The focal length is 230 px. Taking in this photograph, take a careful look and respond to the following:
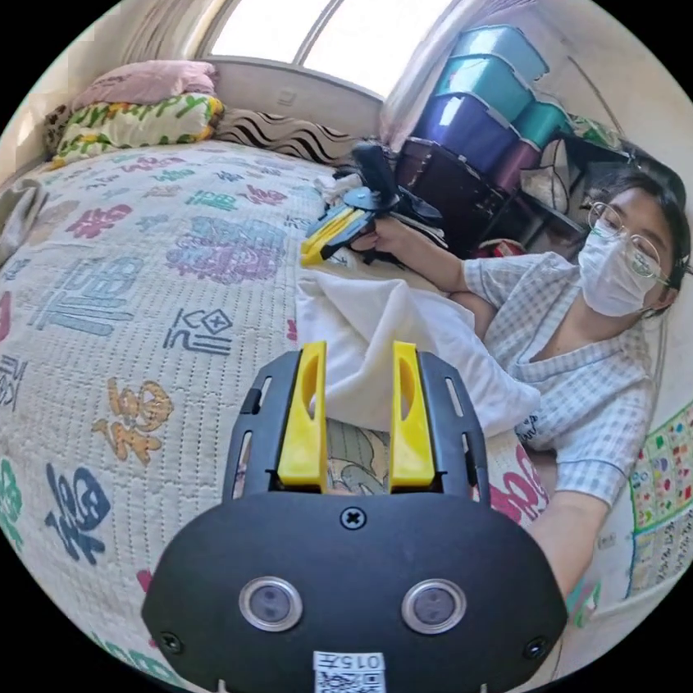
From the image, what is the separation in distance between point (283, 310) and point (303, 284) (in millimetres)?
62

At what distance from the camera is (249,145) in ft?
3.072

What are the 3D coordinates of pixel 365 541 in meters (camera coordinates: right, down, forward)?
(0.004, 0.044, 0.041)

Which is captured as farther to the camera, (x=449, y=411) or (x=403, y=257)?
(x=403, y=257)

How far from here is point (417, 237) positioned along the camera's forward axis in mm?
447

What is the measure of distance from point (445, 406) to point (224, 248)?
0.367m

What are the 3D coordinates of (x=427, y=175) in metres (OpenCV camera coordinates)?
(0.422, -0.904, 0.965)

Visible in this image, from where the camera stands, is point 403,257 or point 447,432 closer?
point 447,432

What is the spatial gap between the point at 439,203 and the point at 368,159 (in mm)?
1077

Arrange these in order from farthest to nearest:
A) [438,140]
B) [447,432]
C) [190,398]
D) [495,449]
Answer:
[438,140]
[495,449]
[190,398]
[447,432]

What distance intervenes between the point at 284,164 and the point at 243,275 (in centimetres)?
86.0

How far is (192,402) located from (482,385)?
13.72 inches

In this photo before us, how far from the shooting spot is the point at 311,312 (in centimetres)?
29.3

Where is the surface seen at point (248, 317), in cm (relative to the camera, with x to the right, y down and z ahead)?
(-11.5, -3.2, 25.3)

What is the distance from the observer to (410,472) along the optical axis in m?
0.062

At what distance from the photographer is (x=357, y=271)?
0.433m

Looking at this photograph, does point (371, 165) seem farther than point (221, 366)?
Yes

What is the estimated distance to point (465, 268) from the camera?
0.528m

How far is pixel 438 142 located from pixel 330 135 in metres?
0.622

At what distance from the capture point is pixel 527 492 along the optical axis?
0.225 metres

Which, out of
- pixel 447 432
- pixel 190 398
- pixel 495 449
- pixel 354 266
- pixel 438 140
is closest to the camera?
pixel 447 432

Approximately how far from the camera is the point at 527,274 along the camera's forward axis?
15.98 inches

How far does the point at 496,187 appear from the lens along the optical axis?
99.4cm
